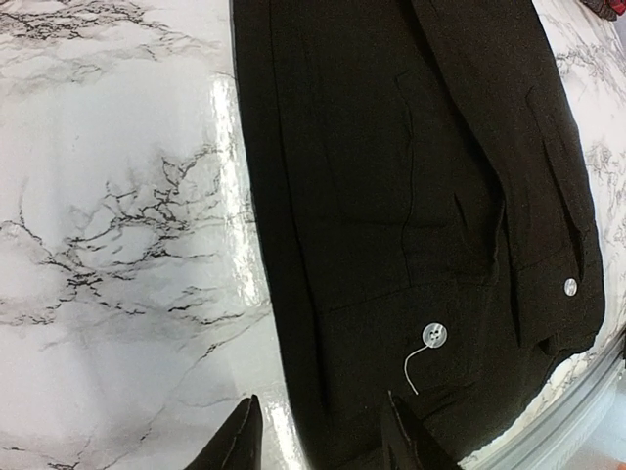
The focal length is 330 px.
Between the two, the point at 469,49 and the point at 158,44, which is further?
the point at 469,49

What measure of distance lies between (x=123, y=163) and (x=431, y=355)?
16.1 cm

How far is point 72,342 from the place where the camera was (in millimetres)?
102

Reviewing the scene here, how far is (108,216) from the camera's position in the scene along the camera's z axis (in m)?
0.109

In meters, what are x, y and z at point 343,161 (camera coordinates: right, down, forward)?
(0.010, -0.034, 0.136)

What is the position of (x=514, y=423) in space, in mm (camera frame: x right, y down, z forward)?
(147, 137, 193)

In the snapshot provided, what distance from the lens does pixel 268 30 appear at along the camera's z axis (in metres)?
0.128

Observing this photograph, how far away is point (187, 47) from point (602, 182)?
37.7cm

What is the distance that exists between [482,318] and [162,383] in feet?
0.527

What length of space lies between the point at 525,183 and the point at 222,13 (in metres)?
0.195

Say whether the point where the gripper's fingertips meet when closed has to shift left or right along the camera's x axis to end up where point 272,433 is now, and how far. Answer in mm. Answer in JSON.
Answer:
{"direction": "left", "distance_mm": 22}

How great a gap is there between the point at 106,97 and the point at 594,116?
42.2 centimetres

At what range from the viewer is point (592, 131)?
0.818 ft

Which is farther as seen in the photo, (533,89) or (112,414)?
(533,89)

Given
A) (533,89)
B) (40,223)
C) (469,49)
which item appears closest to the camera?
(40,223)

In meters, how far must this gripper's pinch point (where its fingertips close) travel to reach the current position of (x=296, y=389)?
0.043

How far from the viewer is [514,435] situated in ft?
0.650

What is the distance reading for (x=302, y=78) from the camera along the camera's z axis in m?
0.130

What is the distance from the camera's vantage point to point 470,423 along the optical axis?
172 mm

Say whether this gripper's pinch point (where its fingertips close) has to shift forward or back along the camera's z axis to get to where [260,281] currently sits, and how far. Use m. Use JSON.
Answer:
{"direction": "forward", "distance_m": 0.037}

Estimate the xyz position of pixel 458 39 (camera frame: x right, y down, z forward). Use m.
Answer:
(0.085, -0.123, 0.164)

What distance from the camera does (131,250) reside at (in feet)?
0.368

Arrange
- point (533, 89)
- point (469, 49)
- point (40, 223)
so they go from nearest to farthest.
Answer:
point (40, 223), point (469, 49), point (533, 89)

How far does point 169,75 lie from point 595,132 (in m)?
0.383

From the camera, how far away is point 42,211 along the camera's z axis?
0.098 m

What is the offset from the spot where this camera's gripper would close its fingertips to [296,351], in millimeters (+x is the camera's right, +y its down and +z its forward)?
(-10, -7, 40)
